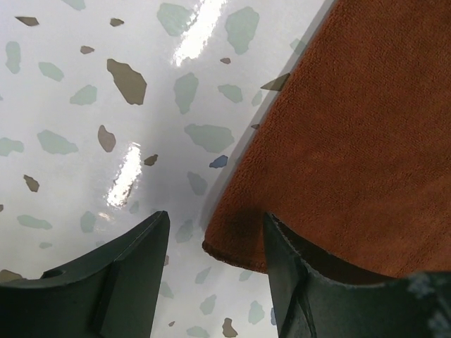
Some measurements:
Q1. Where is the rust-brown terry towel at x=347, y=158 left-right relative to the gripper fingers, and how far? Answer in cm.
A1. right by 7.6 centimetres

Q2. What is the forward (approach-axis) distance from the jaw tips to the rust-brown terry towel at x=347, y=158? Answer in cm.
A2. 2.9 centimetres

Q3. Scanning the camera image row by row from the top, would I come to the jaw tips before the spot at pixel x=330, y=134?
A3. no

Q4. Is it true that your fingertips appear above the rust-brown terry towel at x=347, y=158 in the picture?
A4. no

